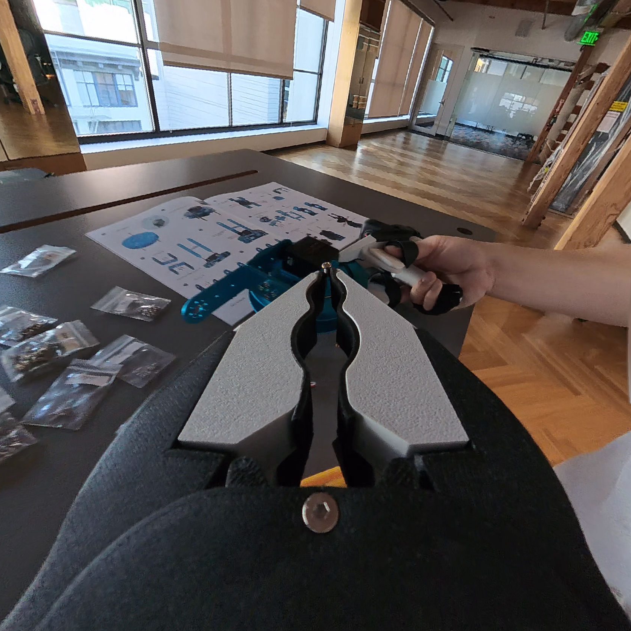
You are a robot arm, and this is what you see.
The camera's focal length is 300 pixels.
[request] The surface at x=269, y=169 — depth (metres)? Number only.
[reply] 0.797
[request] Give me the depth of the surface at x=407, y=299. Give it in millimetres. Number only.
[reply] 381
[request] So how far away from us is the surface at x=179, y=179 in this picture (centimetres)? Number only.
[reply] 65.4
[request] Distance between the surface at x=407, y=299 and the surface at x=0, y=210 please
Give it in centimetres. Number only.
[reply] 59.8
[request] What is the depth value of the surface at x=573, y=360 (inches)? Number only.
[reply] 80.0
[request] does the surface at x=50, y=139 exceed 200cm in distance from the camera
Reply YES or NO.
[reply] YES
